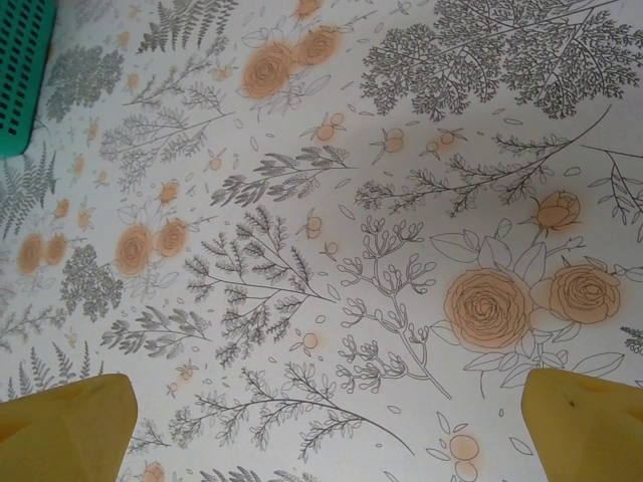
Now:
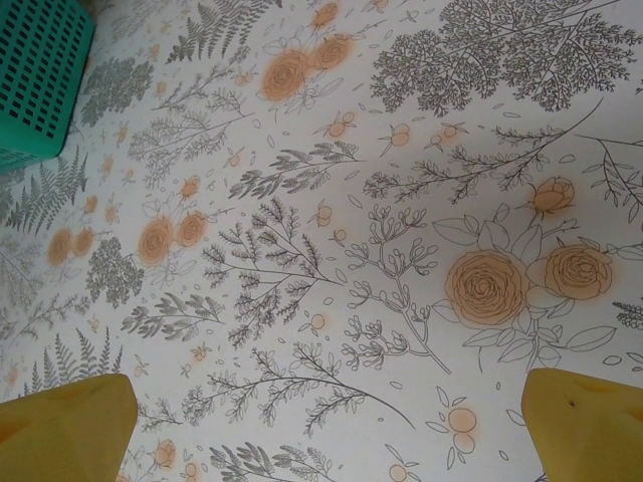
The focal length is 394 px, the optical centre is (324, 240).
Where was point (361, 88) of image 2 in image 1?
[350, 87]
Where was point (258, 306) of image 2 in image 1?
[246, 323]
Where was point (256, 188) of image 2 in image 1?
[240, 195]
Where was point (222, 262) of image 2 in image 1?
[206, 275]
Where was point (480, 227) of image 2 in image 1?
[481, 243]
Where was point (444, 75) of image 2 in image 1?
[440, 75]
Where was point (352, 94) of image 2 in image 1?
[340, 94]
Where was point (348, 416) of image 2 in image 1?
[344, 441]
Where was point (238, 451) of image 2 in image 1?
[230, 475]
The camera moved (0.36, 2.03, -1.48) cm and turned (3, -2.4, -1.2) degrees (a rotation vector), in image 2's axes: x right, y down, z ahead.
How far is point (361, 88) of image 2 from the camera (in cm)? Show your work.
In image 1: (350, 87)
Lens distortion: small
Without the rotation = (350, 87) rotated by (-3, 2.4, 1.2) degrees = (369, 110)
Shift in y = 110 - 88 = 22 px
Pixels from centre = 110 - 240 = -130 px
Depth = (focal length * move down - pixels from centre * move ahead) / shift = (394 * 2.03 - (-130) * (-1.48)) / 22 = (799.82 - 192.4) / 22 = 607.42 / 22 = 27.6 cm
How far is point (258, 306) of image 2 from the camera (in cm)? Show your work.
In image 1: (246, 323)
Lens distortion: small
Without the rotation = (246, 323) rotated by (-3, 2.4, 1.2) degrees = (260, 343)
Shift in y = 343 - 306 = 37 px
Pixels from centre = 343 - 240 = 103 px
Depth = (focal length * move down - pixels from centre * move ahead) / shift = (394 * 2.03 - 103 * (-1.48)) / 37 = (799.82 - (-152.44)) / 37 = 952.26 / 37 = 25.7 cm
